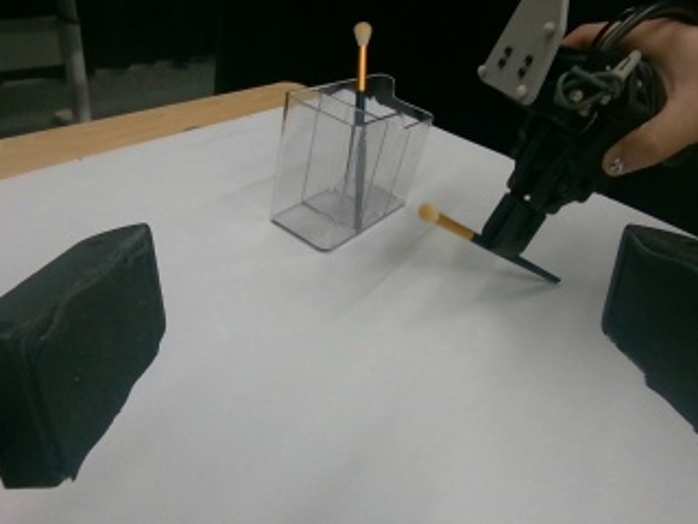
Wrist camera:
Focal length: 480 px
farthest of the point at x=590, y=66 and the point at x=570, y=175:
The point at x=570, y=175.
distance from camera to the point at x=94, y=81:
216 cm.
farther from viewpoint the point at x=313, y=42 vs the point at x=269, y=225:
The point at x=313, y=42.
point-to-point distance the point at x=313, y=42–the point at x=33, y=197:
108 cm.
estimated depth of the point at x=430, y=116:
39 cm.
